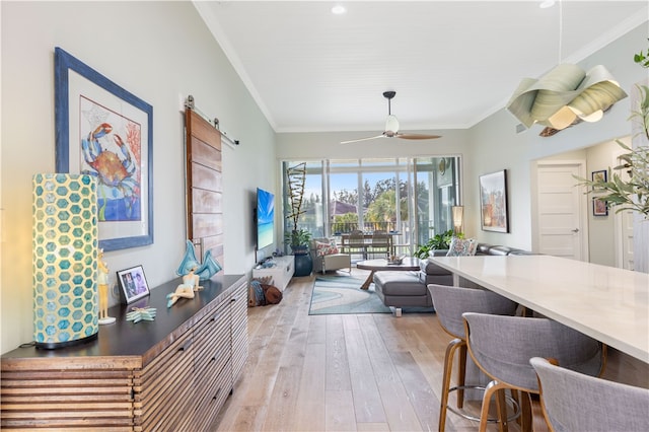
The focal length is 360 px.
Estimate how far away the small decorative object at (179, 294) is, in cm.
187.8
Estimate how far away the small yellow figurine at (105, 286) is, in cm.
147.8
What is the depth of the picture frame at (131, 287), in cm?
183.8
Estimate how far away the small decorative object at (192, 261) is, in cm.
232.1
